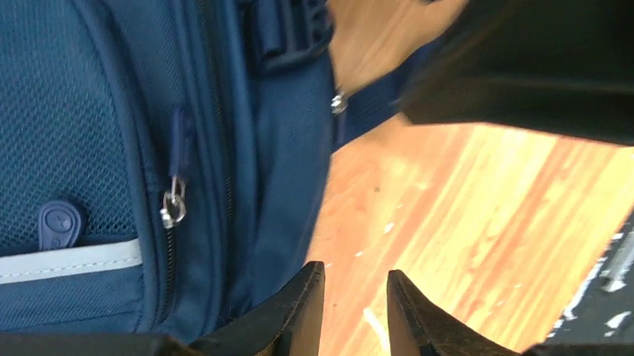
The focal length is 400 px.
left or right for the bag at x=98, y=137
left

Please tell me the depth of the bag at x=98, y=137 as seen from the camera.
roughly 128 mm

